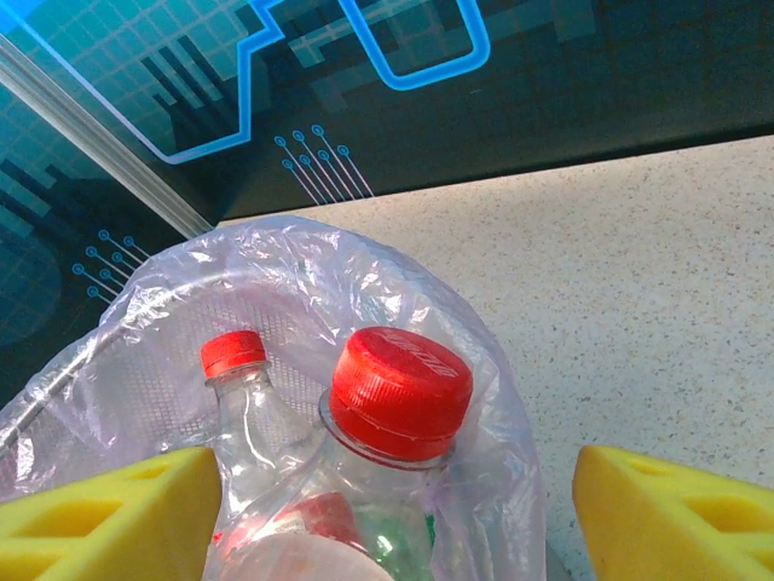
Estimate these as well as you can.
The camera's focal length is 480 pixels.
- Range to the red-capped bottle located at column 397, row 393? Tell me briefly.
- Maybe 94 mm.
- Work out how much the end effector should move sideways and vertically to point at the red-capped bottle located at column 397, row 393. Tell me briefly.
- 0 mm to the right and 13 mm up.
